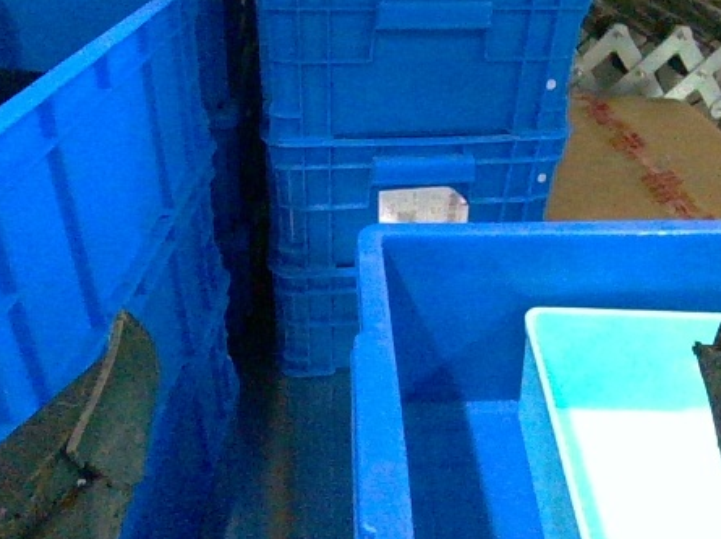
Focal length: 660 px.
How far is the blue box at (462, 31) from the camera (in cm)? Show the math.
Physical size ≈ 29.6 cm
Edge pixels: (259, 30), (577, 32)
Size in pixels = √((577 − 259)² + (32 − 30)²) = 318 px
Distance from the camera = focal length × physical size ÷ size in pixels = 660 × 29.6 ÷ 318 = 61.4 cm
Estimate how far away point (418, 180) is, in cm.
66.2
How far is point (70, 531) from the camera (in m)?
0.076
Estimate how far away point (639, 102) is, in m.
1.094
